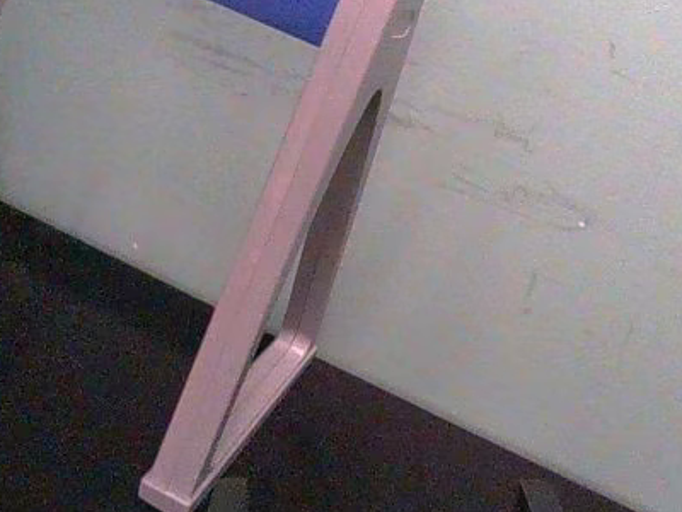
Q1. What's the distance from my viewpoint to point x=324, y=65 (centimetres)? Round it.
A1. 26

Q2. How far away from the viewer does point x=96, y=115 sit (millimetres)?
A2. 459

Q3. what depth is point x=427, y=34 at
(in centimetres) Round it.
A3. 38

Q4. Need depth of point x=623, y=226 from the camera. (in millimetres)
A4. 373

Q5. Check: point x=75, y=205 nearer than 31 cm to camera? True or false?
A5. False

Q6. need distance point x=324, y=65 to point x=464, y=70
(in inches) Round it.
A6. 6

